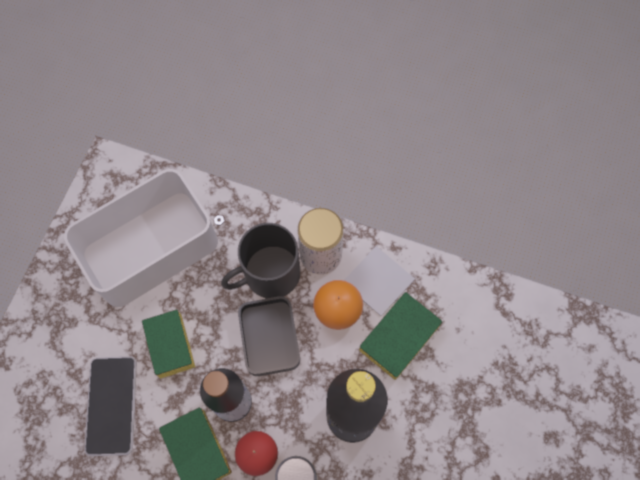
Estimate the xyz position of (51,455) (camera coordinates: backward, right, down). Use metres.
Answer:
(-1.084, -0.387, 0.311)

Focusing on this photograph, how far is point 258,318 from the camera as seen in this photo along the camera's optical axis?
1.145 m

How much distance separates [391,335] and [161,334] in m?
0.338

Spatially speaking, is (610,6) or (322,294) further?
(610,6)

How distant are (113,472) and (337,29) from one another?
1.581 m

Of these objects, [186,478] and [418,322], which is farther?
[418,322]

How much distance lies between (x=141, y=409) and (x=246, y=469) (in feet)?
0.620

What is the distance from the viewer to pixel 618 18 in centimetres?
228.0

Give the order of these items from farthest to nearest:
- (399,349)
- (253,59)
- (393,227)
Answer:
1. (253,59)
2. (393,227)
3. (399,349)

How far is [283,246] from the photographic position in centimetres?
116.9

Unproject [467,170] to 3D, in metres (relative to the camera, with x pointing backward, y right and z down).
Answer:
(-2.117, 0.415, -0.196)

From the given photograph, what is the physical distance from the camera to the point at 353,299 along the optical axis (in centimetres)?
109.2

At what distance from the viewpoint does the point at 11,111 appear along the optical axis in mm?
2192

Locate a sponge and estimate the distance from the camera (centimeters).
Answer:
(195, 447), 104.8 centimeters

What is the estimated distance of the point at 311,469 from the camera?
946 mm

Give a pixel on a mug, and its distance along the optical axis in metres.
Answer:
[267, 260], 1.175 metres

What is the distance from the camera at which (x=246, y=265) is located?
116.3cm

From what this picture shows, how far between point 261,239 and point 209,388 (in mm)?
283

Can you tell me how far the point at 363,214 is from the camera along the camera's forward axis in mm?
2076
